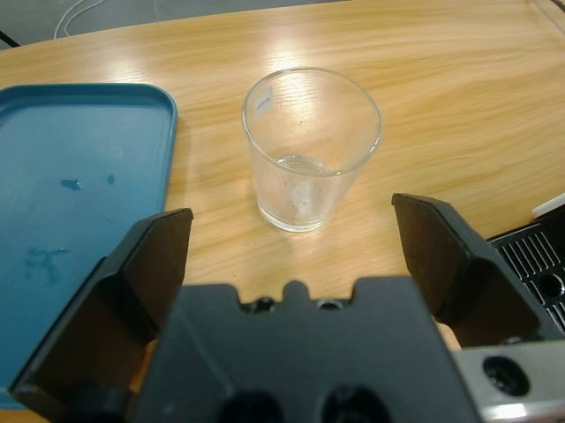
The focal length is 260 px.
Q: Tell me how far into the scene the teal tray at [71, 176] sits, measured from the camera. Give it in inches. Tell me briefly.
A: The depth of the teal tray at [71, 176] is 7.8 inches.
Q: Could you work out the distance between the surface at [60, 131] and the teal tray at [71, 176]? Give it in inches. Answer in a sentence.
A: The surface at [60, 131] and the teal tray at [71, 176] sit about 1.9 inches from each other.
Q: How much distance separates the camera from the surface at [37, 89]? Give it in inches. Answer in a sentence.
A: The range from the camera to the surface at [37, 89] is 8.5 inches.
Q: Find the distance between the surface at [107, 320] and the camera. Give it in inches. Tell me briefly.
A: The scene depth at the surface at [107, 320] is 2.8 inches.
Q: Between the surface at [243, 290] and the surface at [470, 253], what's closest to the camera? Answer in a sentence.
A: Between the surface at [243, 290] and the surface at [470, 253], the one more in the foreground is the surface at [470, 253].
